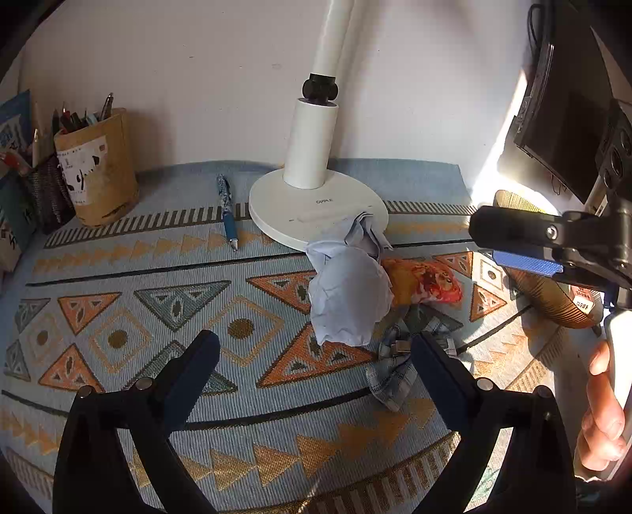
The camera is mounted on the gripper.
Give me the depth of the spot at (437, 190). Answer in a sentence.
From the viewpoint of this photo, the spot at (437, 190) is 37 centimetres away.
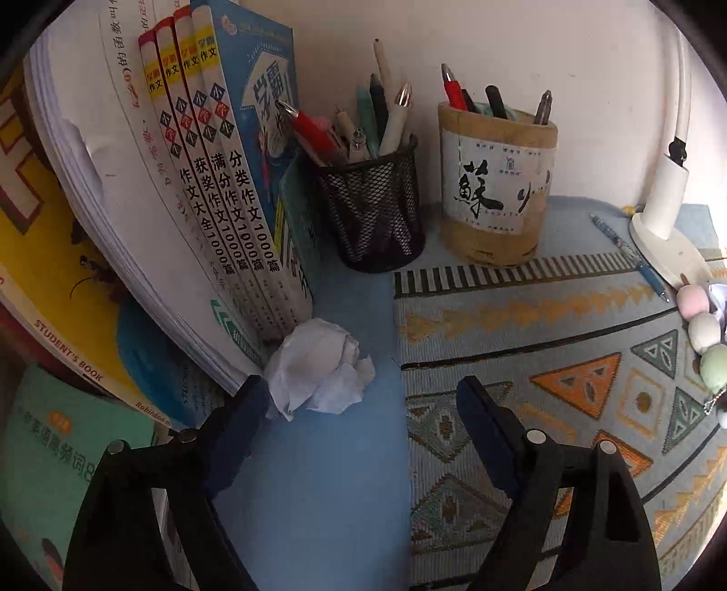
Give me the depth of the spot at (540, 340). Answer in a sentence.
From the viewpoint of this photo, the spot at (540, 340) is 16 centimetres away.
